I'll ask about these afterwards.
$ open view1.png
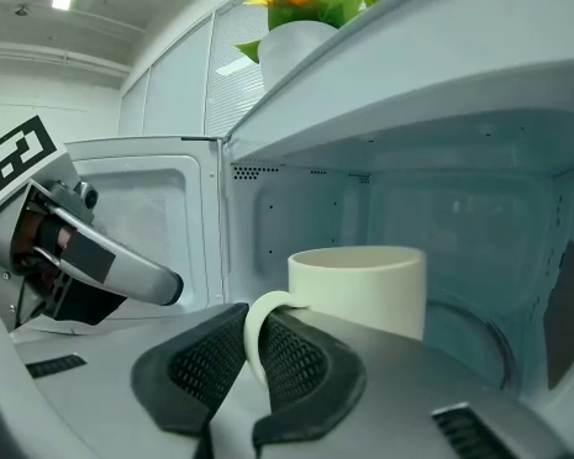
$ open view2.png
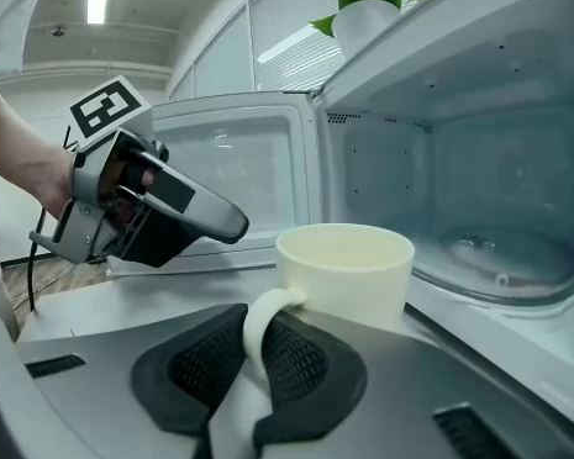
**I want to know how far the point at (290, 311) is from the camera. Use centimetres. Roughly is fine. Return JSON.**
{"result_cm": 10}

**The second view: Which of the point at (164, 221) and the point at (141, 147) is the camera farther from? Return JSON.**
{"result": "point at (164, 221)"}

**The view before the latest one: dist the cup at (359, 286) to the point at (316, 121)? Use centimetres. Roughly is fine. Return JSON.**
{"result_cm": 8}

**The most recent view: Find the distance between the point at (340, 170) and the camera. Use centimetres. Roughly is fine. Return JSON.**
{"result_cm": 26}

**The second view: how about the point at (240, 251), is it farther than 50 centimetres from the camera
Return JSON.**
{"result": false}

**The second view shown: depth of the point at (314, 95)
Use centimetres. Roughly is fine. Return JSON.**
{"result_cm": 22}

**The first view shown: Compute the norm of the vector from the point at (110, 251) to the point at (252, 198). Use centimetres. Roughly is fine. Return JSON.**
{"result_cm": 16}

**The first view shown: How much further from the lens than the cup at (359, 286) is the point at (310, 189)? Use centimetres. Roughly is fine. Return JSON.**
{"result_cm": 18}

